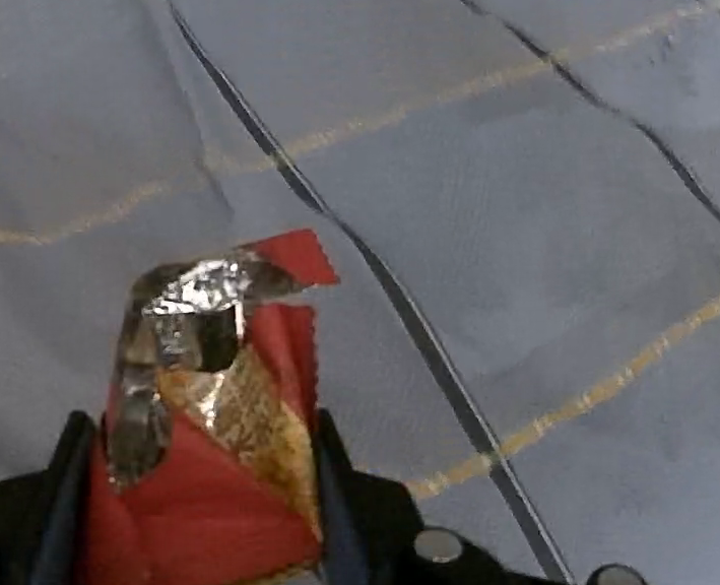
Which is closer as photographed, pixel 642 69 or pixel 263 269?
pixel 263 269

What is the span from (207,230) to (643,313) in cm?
17.8

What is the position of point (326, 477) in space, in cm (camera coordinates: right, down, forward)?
(-0.5, 3.1, 10.1)

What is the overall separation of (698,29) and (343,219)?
0.287 meters

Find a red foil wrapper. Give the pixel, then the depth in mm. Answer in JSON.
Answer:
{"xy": [212, 433], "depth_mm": 102}

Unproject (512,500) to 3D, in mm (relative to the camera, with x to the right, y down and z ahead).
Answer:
(51, 65, 188)

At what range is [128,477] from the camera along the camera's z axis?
95 mm

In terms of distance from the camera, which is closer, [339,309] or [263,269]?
[263,269]

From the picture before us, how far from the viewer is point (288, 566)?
9.6 cm

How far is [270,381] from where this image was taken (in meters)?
0.110

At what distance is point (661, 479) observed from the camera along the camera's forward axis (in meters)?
0.190

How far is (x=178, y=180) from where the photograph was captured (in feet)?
0.861

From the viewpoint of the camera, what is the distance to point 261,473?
10.1 cm

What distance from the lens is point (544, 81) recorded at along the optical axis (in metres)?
0.304

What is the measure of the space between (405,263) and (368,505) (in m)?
0.155

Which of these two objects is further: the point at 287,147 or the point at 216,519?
the point at 287,147

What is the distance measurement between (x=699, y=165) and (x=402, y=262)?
0.544 ft

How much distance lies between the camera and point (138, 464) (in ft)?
0.317
